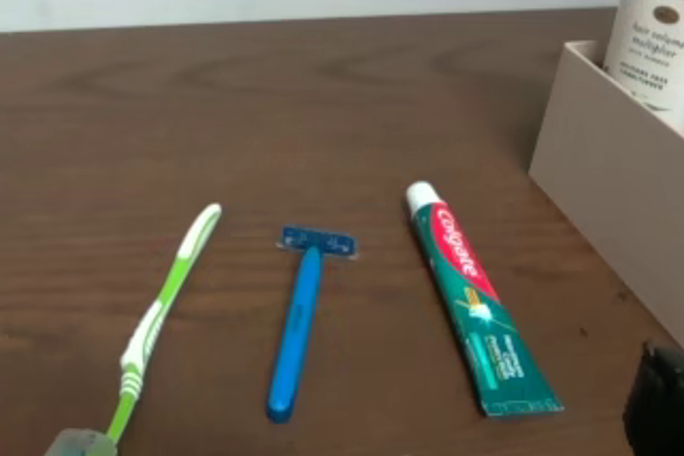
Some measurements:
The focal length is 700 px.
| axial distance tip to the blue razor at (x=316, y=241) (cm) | 23.5 |
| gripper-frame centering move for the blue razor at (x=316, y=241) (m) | right 0.015, down 0.135 |
